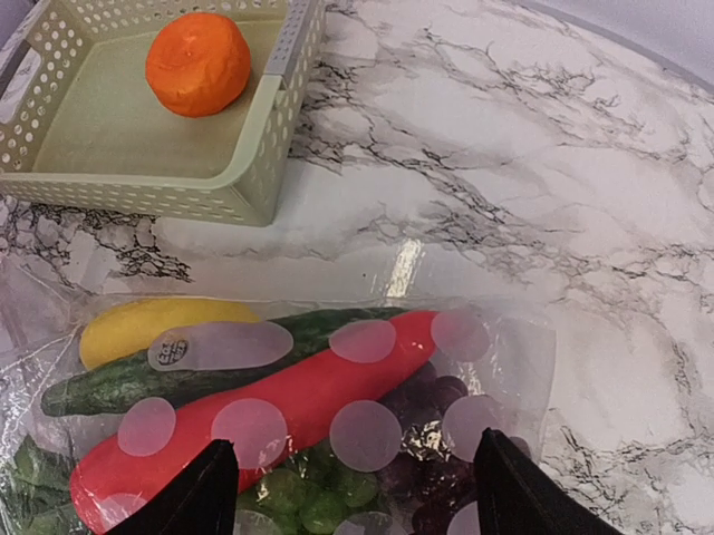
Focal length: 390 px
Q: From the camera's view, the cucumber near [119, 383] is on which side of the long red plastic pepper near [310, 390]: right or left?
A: left
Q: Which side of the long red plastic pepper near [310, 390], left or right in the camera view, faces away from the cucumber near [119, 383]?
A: right
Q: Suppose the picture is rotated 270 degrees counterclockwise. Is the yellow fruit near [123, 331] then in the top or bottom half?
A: top
